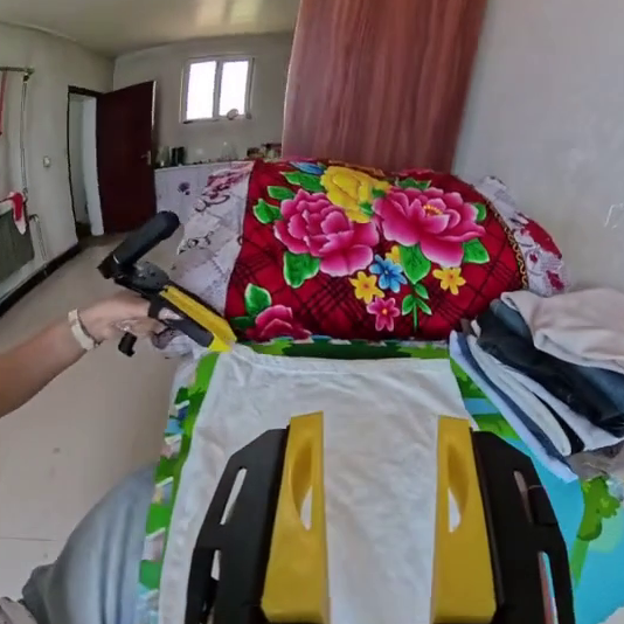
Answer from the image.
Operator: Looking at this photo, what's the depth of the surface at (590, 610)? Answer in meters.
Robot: 0.212 meters.
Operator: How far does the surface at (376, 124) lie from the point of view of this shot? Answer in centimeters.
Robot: 151.7 centimeters.
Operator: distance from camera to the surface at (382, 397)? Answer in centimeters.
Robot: 62.0 centimeters.
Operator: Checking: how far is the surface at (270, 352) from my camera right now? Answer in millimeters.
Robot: 767 millimeters.
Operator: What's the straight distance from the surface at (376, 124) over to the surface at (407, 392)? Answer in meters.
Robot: 1.411 meters.
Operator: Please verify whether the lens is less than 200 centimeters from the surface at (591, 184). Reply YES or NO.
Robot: YES.
